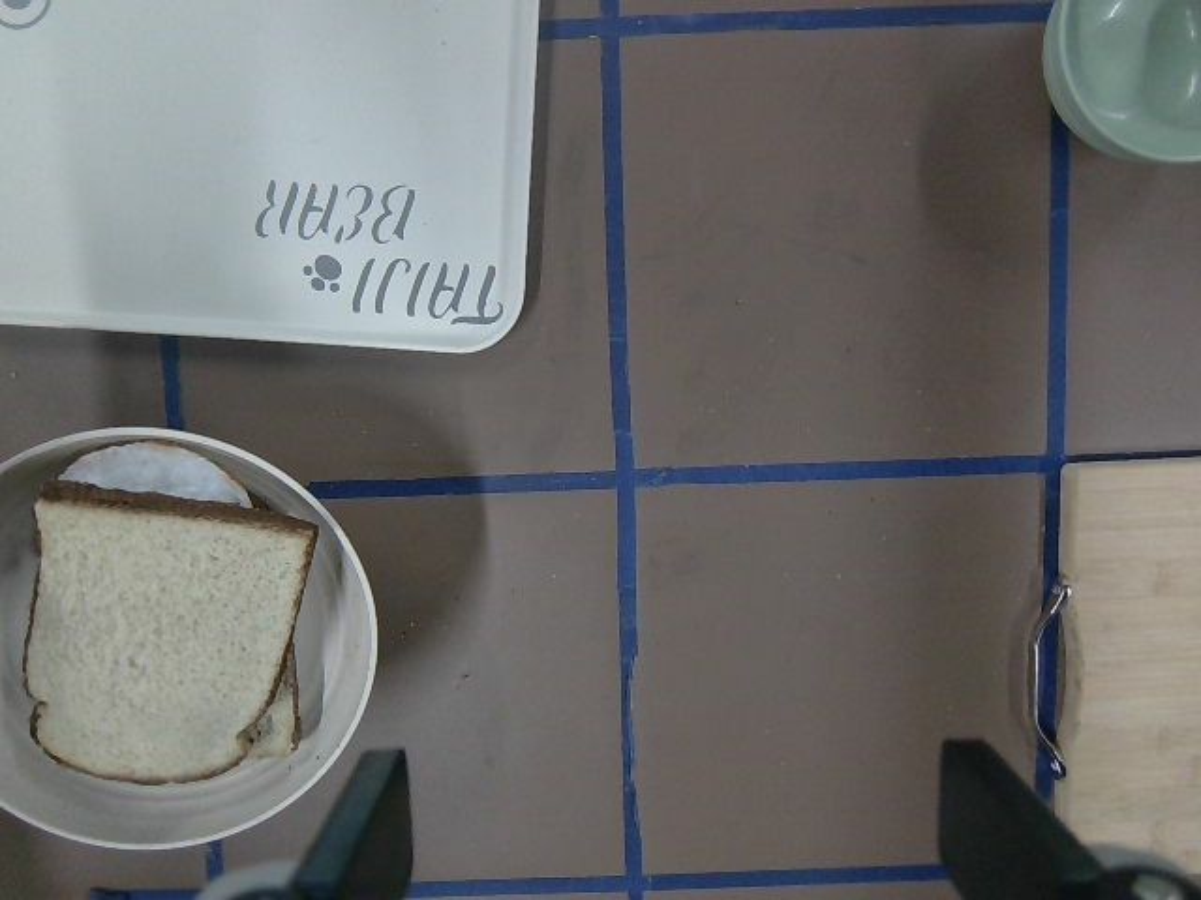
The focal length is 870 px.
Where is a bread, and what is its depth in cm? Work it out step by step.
Location: (169, 595)
Edges: (30, 620), (285, 658)
Size in pixels = √((285 − 30)² + (658 − 620)²) = 258 px
True size ≈ 12.4 cm
Depth = focal length × true size / size in pixels = 870 × 12.4 / 258 = 41.8 cm
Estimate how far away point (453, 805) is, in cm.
50.6
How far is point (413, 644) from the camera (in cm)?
49.5
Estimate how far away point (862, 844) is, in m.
0.51
